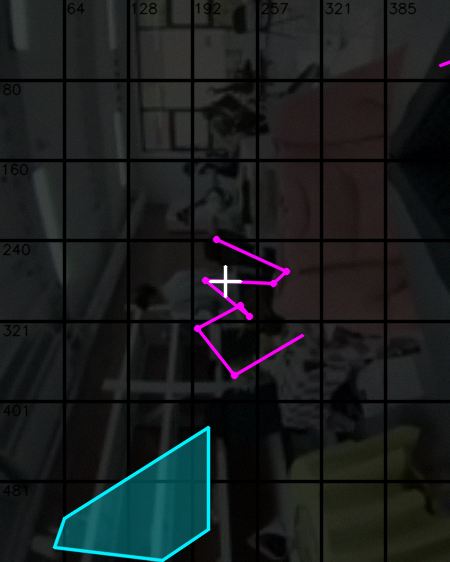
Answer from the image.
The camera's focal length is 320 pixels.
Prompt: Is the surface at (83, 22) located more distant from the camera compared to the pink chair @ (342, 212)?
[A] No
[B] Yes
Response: B

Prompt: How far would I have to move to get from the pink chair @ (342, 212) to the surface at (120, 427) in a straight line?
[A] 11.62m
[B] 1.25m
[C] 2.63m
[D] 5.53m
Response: C

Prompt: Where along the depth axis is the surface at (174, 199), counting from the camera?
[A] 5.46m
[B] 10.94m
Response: A

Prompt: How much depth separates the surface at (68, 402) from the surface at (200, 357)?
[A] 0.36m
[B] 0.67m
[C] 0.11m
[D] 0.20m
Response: B

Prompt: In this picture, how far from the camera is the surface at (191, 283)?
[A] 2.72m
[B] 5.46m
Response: A

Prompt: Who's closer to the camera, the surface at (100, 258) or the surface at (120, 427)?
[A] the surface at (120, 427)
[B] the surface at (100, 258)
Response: A

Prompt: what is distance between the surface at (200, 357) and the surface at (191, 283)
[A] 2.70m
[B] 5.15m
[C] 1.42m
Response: C

